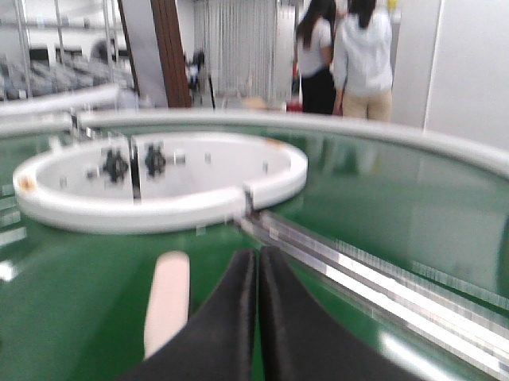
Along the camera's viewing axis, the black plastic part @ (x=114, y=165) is 103.9 cm out.
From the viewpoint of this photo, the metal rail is 41.6 cm away.
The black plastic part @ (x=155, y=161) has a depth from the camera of 111.7 cm.
